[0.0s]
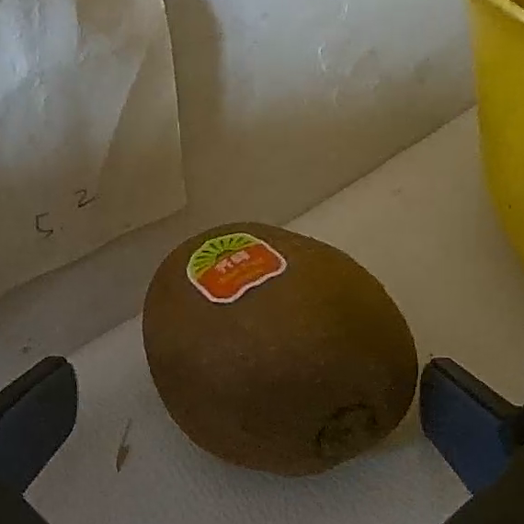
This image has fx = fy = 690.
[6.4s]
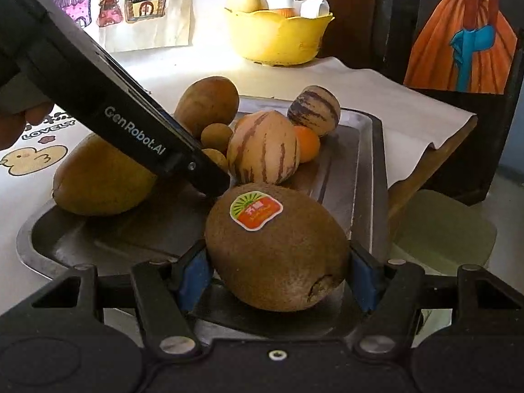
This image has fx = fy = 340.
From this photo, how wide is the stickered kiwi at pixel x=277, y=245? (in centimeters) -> The real-world width of the stickered kiwi at pixel x=277, y=245 is close to 4.5 cm.
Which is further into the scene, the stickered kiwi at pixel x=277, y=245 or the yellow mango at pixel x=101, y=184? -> Measured from the camera, the farther of the stickered kiwi at pixel x=277, y=245 and the yellow mango at pixel x=101, y=184 is the yellow mango.
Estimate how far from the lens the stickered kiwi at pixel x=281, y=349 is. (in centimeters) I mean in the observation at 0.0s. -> The stickered kiwi at pixel x=281, y=349 is at a depth of 12.9 cm.
